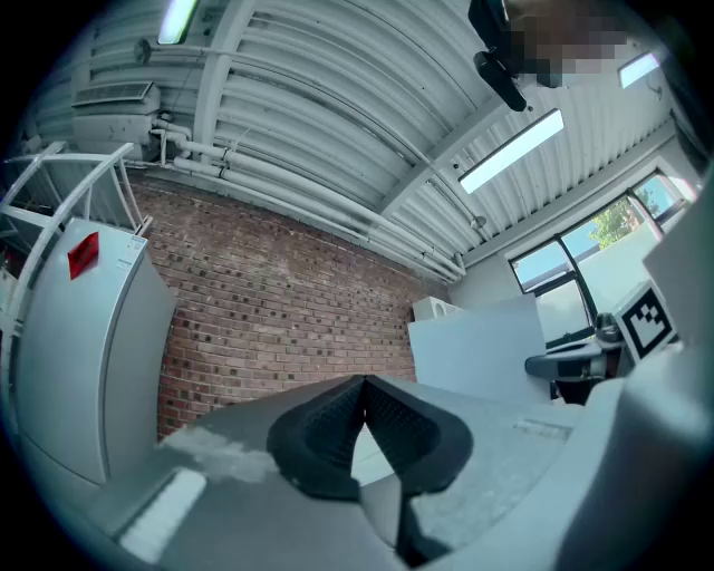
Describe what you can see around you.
You are in an indoor space with a brick wall, a pale corrugated ceiling with long lights and pipes, and windows on the right. A tall light-coloured cabinet-like unit with a red item on it stands on the left. Your dark gripper fingers are in the foreground, and a black-and-white square marker is on the right.
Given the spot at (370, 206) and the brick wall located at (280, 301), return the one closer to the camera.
The brick wall located at (280, 301)
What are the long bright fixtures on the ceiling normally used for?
Lighting the room.
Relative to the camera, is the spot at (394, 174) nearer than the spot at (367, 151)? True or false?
False
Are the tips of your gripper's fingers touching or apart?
They look closed at the tips.
